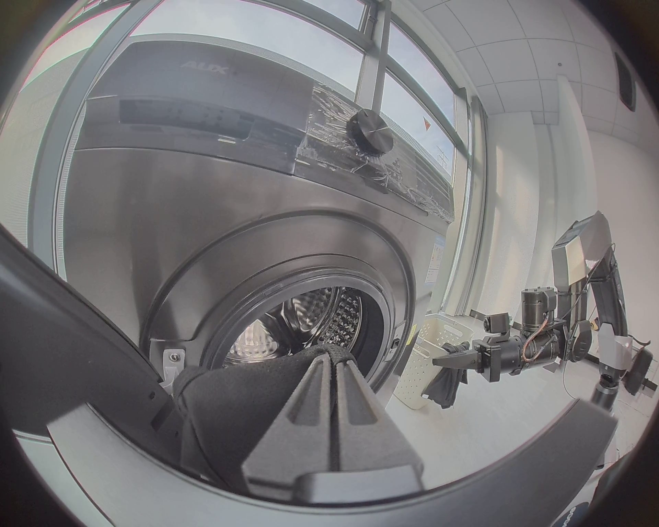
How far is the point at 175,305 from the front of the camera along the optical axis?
5.16 inches

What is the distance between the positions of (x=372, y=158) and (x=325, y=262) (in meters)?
0.14

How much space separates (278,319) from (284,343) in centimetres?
11.4

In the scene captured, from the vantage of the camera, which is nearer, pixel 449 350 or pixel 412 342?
pixel 412 342

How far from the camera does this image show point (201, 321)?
0.488 feet

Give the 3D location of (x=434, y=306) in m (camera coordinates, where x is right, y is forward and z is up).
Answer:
(1.233, 1.857, -0.500)

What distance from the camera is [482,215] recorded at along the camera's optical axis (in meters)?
1.68

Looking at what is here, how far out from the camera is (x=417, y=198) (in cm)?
25.8

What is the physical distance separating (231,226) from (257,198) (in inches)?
1.34

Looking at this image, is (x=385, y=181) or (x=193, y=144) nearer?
(x=193, y=144)

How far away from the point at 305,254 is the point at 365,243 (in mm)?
88

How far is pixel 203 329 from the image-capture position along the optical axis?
0.15 meters

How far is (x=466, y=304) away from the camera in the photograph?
189.7 cm

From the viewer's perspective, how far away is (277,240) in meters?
0.17

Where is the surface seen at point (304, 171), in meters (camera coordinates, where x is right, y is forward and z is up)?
(-0.024, 0.158, 0.089)

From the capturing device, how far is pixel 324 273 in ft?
0.69

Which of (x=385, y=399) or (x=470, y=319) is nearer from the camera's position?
(x=385, y=399)
